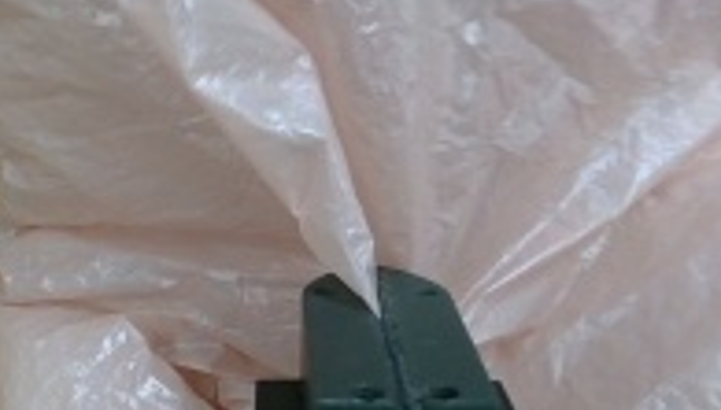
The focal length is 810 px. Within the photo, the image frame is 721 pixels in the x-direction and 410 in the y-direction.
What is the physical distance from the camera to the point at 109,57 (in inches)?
4.01

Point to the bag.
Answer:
[552, 153]

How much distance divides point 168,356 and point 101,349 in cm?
1.0

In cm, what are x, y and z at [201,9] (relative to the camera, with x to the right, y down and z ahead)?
(-2.0, -2.4, 10.0)

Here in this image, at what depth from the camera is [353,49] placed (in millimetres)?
107

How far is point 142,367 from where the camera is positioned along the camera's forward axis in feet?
0.372

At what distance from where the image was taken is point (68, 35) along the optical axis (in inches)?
3.97

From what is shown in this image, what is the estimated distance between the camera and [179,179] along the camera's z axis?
11.2cm

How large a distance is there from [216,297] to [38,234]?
2.9 cm

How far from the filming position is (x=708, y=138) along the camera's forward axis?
0.460ft

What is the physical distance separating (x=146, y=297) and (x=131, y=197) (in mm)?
16

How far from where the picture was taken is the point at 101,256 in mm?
118

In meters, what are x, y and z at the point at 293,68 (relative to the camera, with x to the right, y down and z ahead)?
(-0.009, -0.017, 0.102)

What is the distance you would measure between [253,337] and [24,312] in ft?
0.114

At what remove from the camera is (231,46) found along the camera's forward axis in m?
0.100
